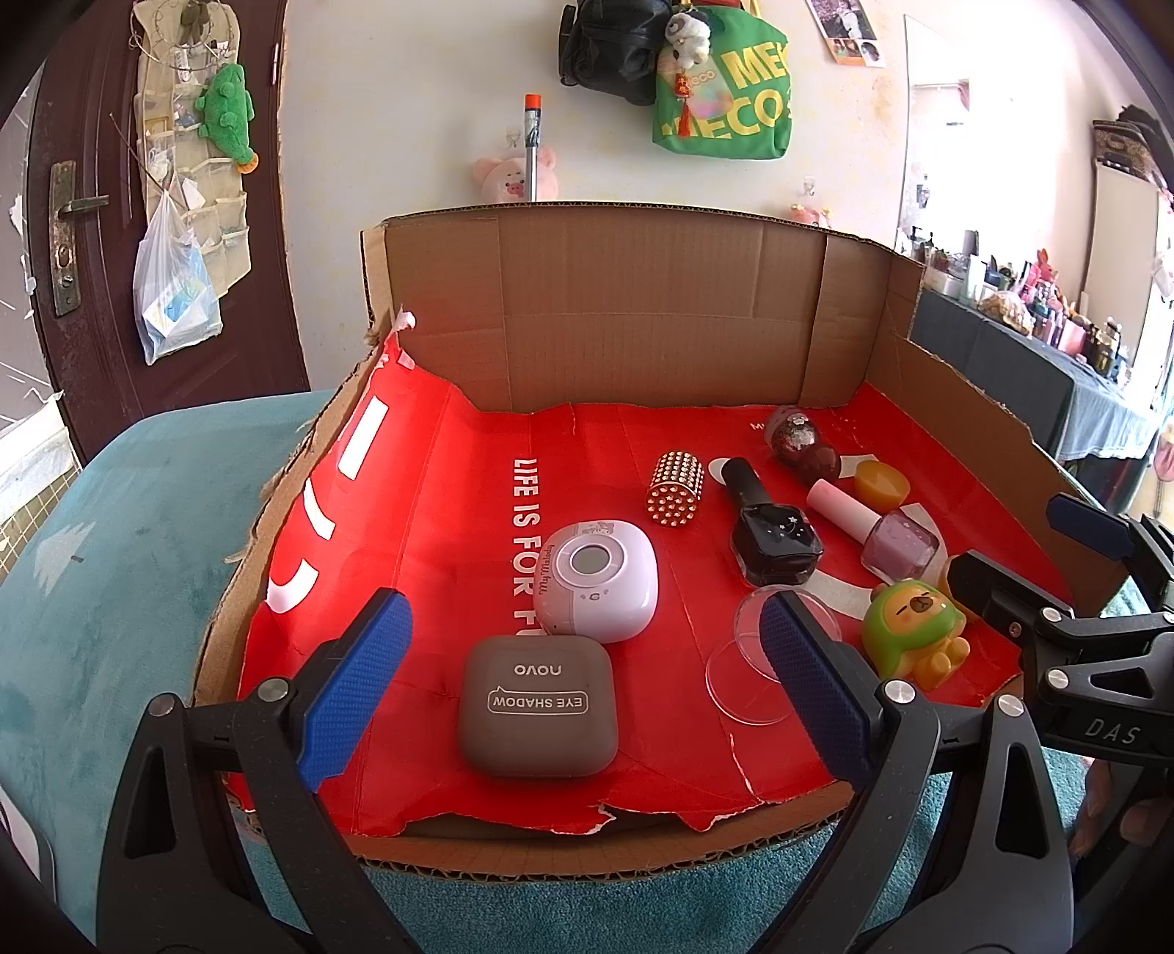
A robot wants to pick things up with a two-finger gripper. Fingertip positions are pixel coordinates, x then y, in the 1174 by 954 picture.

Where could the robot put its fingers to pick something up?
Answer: [[630, 492], [720, 509]]

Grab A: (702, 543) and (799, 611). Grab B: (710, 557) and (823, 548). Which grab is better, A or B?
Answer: B

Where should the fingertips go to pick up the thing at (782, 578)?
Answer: [[729, 525], [819, 587]]

